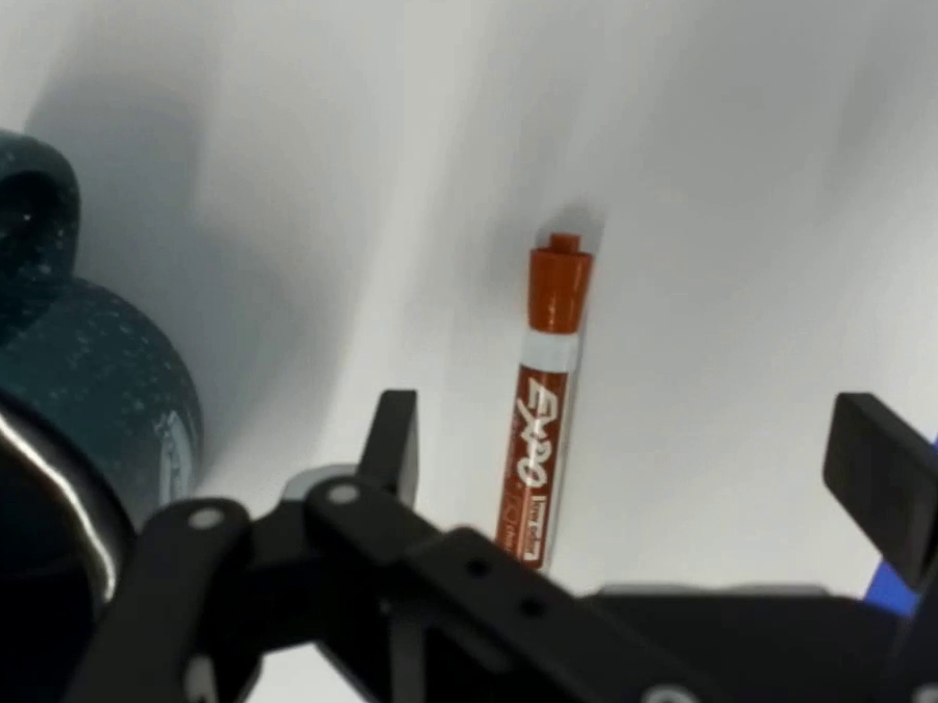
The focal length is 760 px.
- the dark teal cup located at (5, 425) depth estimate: 13 cm
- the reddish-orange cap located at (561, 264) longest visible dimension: 3 cm
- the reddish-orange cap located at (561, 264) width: 2 cm
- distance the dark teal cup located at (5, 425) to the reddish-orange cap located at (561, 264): 15 cm
